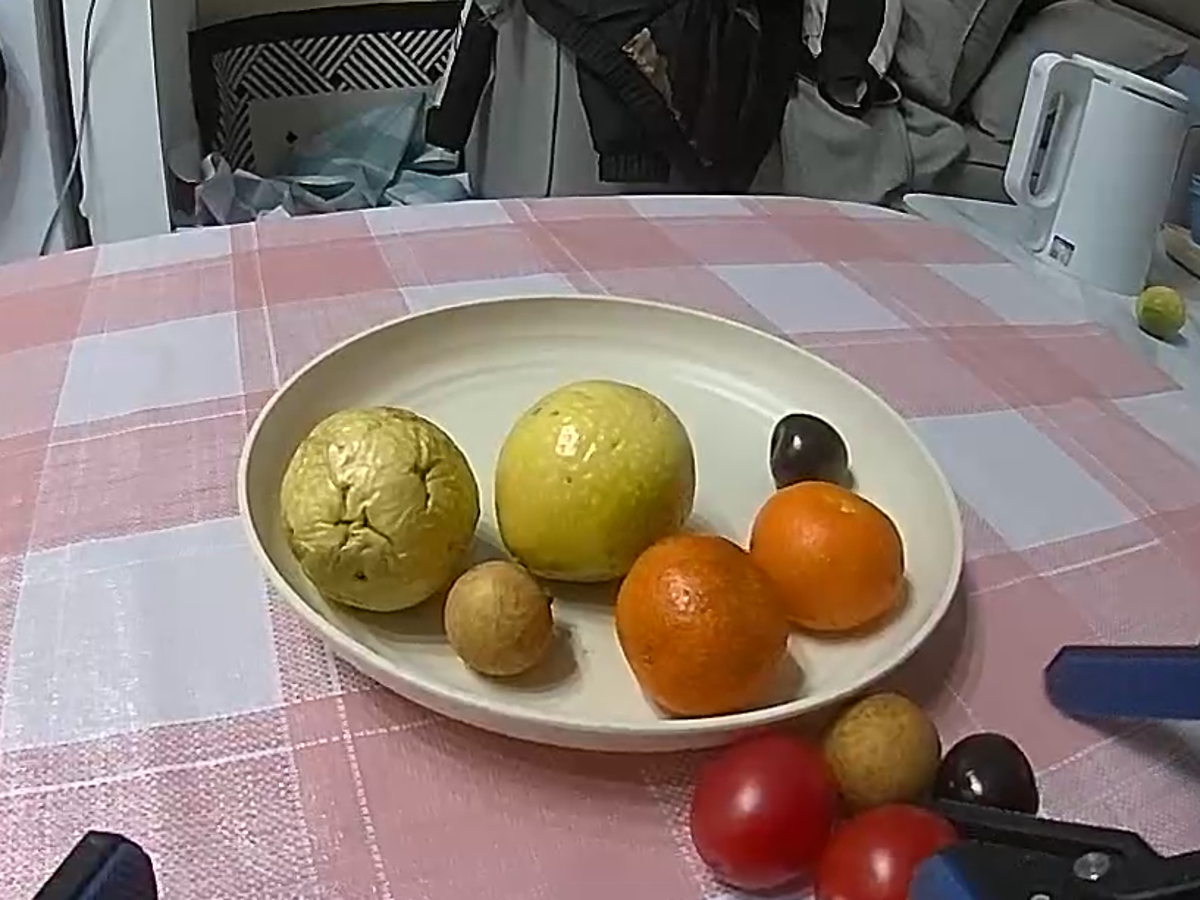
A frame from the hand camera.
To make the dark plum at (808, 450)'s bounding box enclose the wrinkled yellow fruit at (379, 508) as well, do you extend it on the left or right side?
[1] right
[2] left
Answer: 2
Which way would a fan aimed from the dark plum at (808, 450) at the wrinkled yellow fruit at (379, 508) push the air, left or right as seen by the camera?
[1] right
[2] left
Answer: 2
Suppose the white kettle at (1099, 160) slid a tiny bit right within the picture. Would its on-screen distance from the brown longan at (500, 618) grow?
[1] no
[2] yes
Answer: 2
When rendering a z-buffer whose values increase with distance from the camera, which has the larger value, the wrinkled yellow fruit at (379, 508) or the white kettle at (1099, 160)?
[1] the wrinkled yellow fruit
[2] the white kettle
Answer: 2
